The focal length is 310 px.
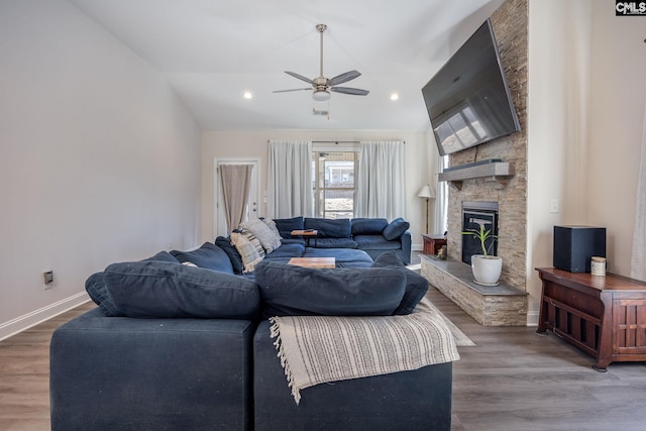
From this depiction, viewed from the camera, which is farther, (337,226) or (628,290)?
(337,226)

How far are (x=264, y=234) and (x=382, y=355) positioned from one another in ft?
10.9

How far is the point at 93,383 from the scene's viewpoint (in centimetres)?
122

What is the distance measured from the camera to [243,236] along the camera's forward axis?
3662 mm

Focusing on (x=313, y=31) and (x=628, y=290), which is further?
(x=313, y=31)

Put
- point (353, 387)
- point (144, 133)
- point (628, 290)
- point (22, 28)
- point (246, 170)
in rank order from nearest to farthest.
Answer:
point (353, 387) → point (628, 290) → point (22, 28) → point (144, 133) → point (246, 170)

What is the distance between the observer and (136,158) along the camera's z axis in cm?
450

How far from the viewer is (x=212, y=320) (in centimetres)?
130

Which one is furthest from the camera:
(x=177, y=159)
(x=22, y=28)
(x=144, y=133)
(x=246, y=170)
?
(x=246, y=170)

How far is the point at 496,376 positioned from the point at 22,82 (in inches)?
175

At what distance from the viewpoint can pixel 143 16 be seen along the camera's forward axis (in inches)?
141

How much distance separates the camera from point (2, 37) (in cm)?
255

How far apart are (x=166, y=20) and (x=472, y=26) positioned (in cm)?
364

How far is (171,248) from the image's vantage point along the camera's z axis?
18.2 feet

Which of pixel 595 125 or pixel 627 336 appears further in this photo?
pixel 595 125

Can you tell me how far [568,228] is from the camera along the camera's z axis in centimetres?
254

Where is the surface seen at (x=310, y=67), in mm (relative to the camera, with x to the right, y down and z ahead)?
(-194, -2282, 4754)

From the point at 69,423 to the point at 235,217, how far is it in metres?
5.88

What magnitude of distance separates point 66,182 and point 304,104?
4026mm

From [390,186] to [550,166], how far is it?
4.14m

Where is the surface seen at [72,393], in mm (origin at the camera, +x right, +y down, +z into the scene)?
(-991, 702, 1222)

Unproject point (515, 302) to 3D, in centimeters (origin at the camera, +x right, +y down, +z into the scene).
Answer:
(177, 80, 284)

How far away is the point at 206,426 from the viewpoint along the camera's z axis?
122 centimetres
